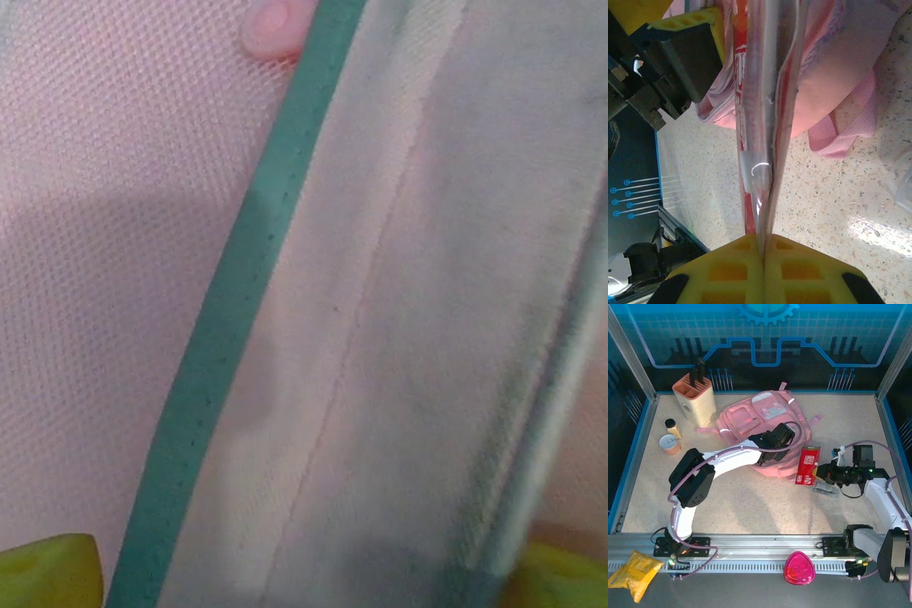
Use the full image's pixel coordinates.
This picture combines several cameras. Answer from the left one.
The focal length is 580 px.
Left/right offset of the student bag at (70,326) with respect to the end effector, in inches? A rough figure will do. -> From here, 2 inches left.
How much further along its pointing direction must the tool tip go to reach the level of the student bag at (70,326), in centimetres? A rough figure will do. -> About 5 centimetres.
